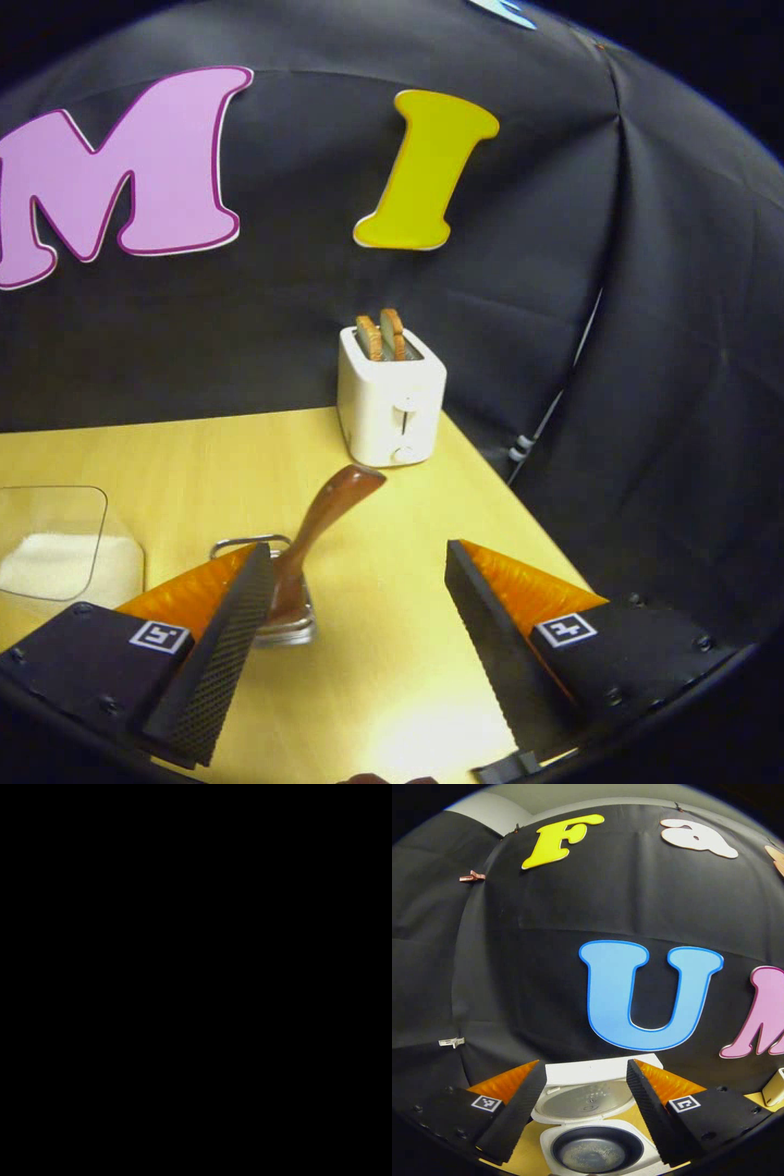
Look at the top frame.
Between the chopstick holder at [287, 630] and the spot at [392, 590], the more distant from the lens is the spot at [392, 590].
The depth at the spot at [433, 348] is 62 centimeters.
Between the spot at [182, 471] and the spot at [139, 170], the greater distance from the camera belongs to the spot at [182, 471].
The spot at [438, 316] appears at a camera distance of 59 centimeters.
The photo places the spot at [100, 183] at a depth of 22 centimeters.
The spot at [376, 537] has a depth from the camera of 39 centimeters.
